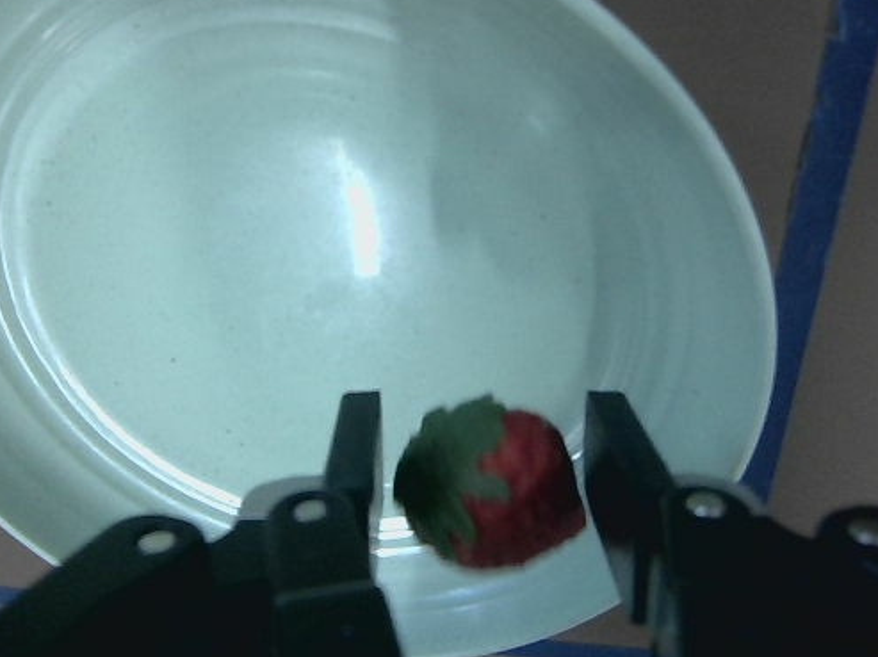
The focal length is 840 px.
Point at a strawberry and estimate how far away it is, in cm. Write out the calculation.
Position in the image: (485, 474)
Edge pixels: (402, 506), (571, 462)
Span in the image = sqrt((571 - 402)^2 + (506 - 462)^2) = 175 px
Actual span: about 3.1 cm
Depth = focal length * actual span / span in the image = 840 * 3.1 / 175 = 14.9 cm
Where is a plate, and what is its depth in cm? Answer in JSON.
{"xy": [219, 150], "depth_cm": 17.7}
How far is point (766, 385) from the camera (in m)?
0.16
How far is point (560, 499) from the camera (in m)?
0.14
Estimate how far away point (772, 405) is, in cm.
19.9
